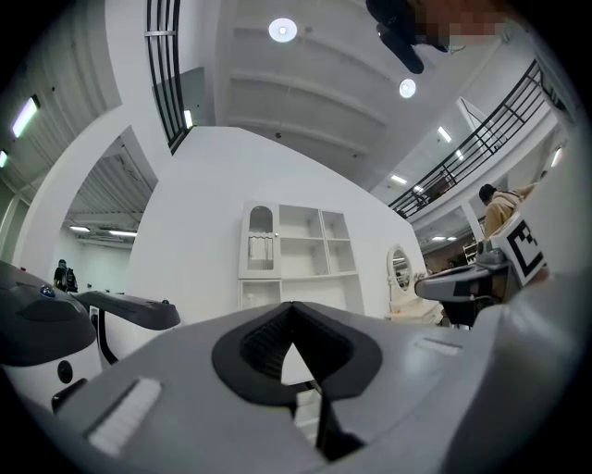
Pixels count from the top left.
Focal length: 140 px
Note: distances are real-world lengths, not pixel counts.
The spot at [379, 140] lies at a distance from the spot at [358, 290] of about five hundred sixty-six centimetres.
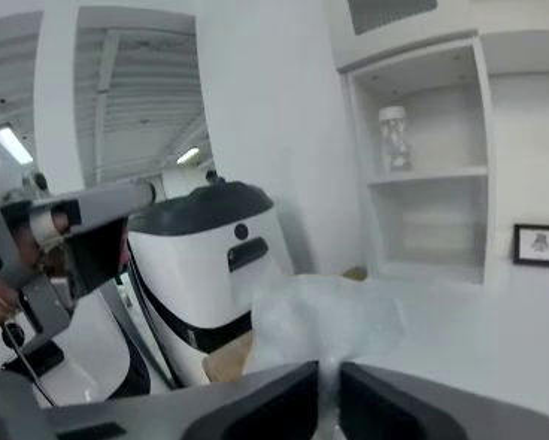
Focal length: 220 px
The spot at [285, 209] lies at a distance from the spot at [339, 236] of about thirty-one centimetres.
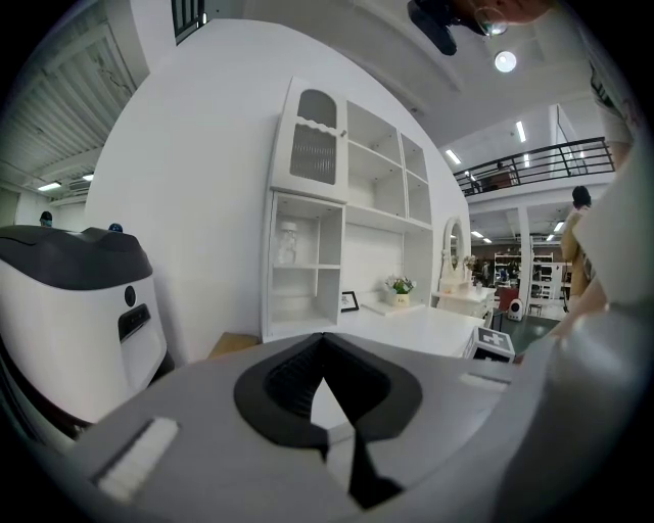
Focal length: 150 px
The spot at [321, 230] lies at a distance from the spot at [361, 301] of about fifty centimetres.
